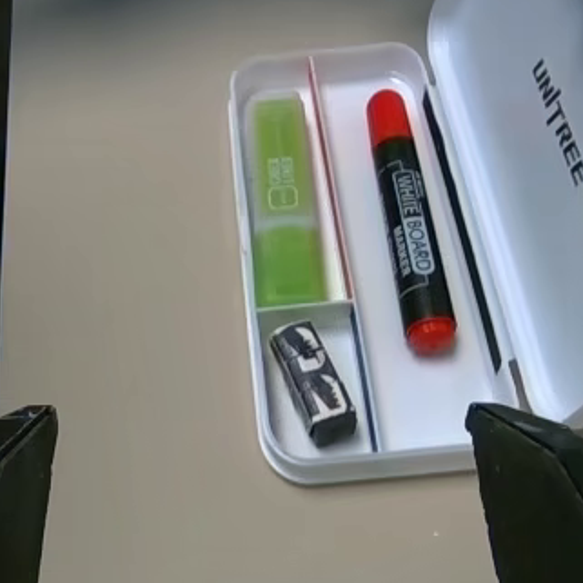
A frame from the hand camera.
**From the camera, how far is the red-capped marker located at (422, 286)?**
245 mm

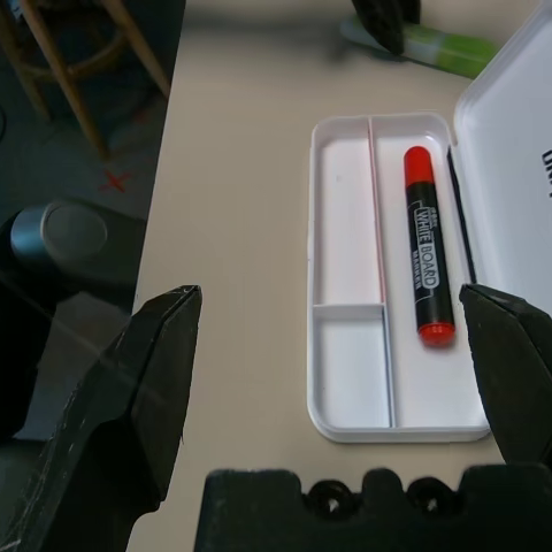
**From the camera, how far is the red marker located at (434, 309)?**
214 mm

